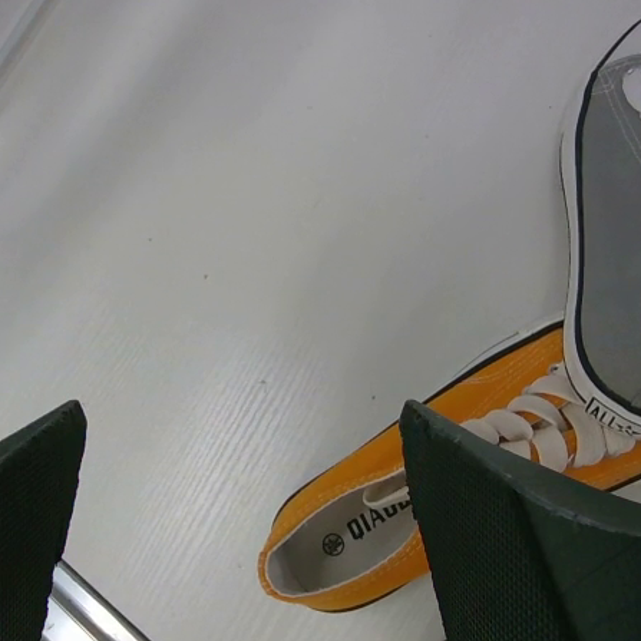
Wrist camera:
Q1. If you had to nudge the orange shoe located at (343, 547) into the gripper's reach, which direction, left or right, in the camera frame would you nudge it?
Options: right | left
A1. left

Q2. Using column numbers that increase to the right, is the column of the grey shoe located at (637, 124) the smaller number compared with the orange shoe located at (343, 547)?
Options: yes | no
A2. no

